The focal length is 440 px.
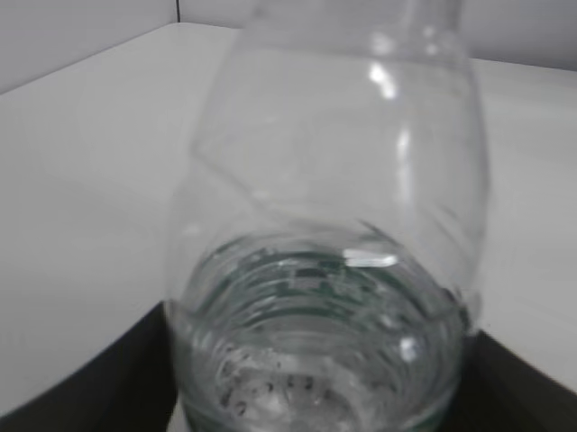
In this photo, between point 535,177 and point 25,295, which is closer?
point 25,295

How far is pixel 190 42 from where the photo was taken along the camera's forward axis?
1.907ft

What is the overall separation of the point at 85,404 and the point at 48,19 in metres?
0.480

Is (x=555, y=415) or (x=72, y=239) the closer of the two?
(x=555, y=415)

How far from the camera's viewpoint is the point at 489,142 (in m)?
0.397

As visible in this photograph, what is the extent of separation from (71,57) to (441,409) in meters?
0.516

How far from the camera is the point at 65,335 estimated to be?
0.199 m

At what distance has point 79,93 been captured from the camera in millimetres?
426

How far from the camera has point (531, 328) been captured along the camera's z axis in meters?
0.221

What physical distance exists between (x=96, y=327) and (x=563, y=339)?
0.220 m

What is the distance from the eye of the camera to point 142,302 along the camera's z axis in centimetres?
21.8

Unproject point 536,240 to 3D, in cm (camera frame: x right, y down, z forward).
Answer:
(15.7, 2.5, 28.3)

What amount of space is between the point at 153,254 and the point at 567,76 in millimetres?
550

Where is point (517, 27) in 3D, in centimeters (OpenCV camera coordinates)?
(28.7, -21.8, 56.1)

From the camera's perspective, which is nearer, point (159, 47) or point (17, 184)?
point (17, 184)

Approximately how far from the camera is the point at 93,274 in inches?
9.13

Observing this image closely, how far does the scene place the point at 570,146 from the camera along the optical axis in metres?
0.404

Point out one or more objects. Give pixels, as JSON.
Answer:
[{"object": "bottle", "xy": [329, 226]}]
